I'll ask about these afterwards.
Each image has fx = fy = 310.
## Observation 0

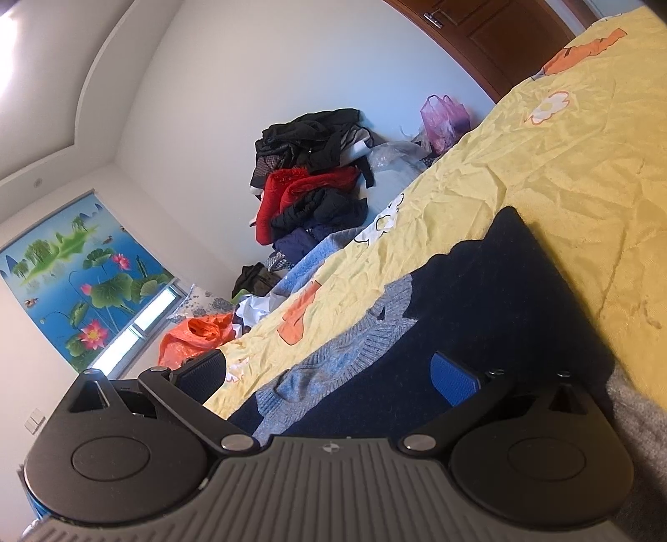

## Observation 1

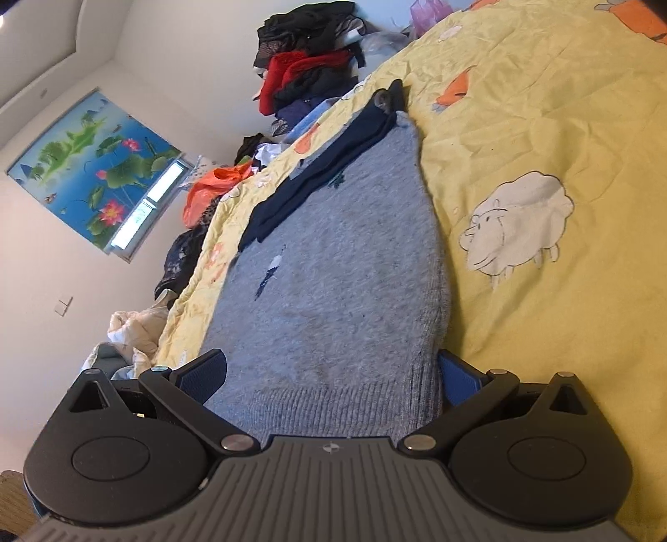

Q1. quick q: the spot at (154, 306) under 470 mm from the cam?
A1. no

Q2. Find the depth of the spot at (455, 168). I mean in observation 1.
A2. ~210 mm

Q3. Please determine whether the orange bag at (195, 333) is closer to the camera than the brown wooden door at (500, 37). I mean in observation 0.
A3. yes

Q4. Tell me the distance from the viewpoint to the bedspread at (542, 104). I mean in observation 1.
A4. ~162 mm

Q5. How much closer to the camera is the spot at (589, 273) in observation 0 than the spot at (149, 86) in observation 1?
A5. 2304 mm

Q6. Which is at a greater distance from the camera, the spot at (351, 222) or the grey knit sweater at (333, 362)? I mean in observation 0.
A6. the spot at (351, 222)

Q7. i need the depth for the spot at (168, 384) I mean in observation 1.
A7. ~77 mm

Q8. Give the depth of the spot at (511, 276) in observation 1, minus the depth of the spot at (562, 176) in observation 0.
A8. -30 mm

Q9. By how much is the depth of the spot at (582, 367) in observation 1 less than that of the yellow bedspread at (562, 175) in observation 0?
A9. 80 mm

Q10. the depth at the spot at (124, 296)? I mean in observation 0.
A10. ~2098 mm

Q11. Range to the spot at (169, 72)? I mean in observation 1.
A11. ~2290 mm

